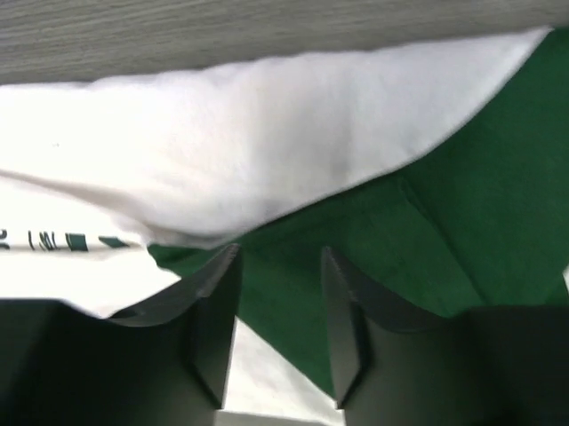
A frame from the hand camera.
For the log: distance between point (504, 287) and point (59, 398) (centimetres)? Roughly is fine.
20

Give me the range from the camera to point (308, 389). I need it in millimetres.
227

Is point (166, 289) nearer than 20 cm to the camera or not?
yes

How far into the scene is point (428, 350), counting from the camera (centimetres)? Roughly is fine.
4

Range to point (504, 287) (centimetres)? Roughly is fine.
18

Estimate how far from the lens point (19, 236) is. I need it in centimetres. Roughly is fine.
25

